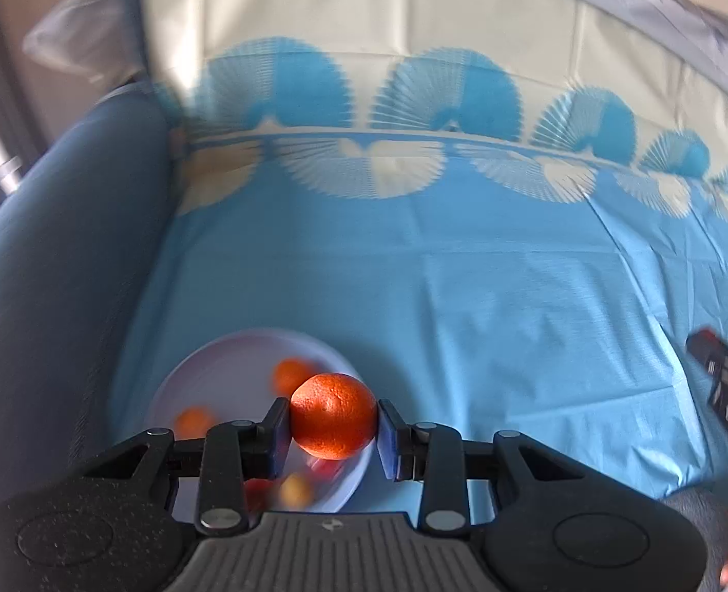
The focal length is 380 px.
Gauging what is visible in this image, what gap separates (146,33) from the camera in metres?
0.422

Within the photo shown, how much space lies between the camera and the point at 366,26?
46.8 centimetres

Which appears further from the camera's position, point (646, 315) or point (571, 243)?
point (571, 243)

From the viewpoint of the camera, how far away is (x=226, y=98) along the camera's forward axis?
1.648 ft

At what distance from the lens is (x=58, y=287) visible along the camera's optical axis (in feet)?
0.872

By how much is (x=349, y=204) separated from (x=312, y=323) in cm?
19.5

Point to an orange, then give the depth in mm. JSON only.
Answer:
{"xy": [333, 416], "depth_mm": 127}

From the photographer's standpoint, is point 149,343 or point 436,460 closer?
point 436,460

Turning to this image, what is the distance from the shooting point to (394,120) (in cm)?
57.1

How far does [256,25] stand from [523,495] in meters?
0.607

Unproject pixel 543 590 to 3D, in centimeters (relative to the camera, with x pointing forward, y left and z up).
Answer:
(3.9, -2.8, -4.2)

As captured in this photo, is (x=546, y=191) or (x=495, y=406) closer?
(x=495, y=406)

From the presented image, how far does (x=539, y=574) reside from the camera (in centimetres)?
4.2

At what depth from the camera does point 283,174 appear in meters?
0.546

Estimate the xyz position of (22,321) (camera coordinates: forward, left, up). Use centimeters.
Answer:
(22.0, 27.9, -1.7)

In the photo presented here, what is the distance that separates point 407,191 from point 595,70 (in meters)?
0.448

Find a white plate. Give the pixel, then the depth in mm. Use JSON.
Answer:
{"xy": [223, 368], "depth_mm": 335}

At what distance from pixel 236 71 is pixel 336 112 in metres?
0.169

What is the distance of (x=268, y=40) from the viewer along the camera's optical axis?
0.461m
